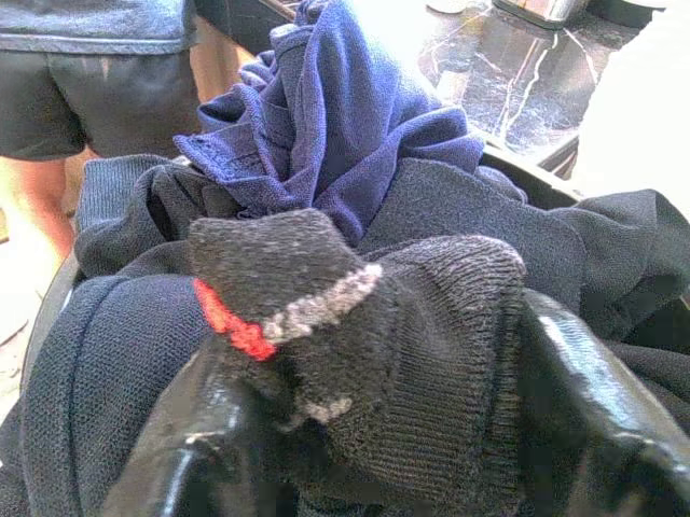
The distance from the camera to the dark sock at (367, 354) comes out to 6.7 cm.
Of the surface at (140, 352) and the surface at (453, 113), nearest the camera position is the surface at (140, 352).
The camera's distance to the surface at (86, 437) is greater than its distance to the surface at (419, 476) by 2.0 cm.
